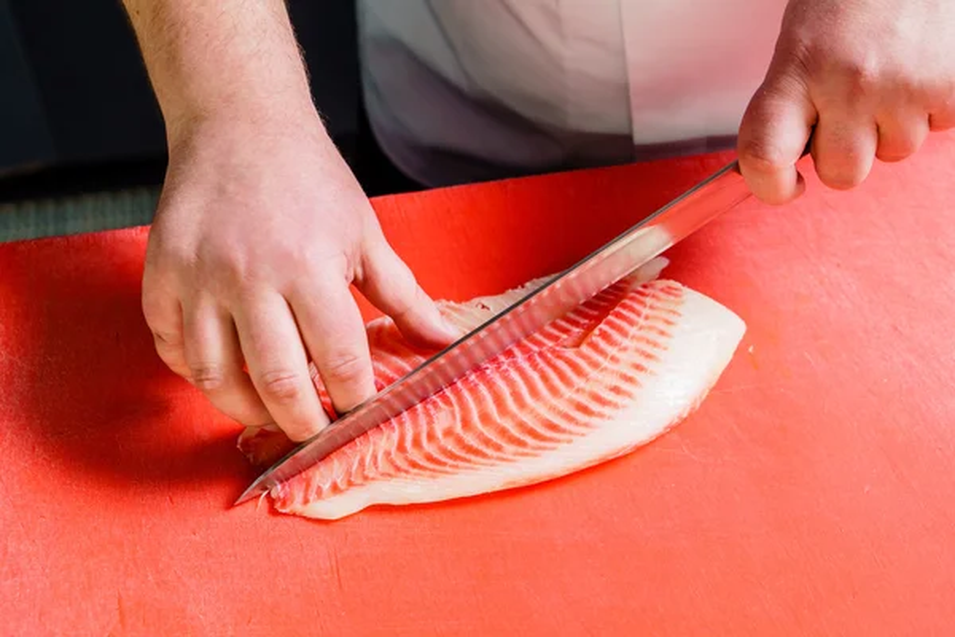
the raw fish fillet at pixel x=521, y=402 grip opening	3.1 in
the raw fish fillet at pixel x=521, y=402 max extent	7.9 in
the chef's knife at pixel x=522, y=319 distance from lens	27.0 in
